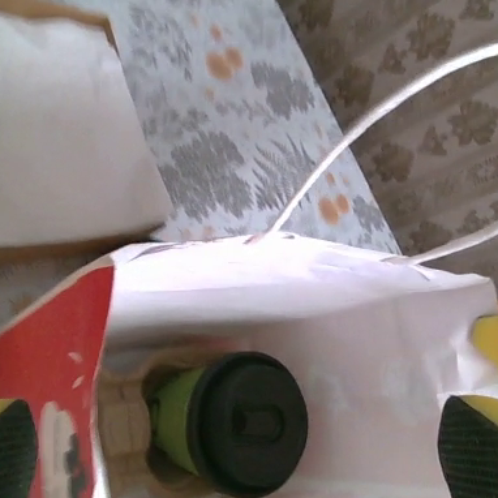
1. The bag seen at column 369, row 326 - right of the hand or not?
yes
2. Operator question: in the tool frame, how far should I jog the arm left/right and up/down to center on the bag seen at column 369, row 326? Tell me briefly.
The gripper should go 81mm right and 107mm down.
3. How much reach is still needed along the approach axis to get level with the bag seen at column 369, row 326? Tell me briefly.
The bag seen at column 369, row 326 is 177mm ahead.
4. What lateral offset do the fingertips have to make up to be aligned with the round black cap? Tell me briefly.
My estimate is 9mm right.
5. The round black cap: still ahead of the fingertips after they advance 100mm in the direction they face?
yes
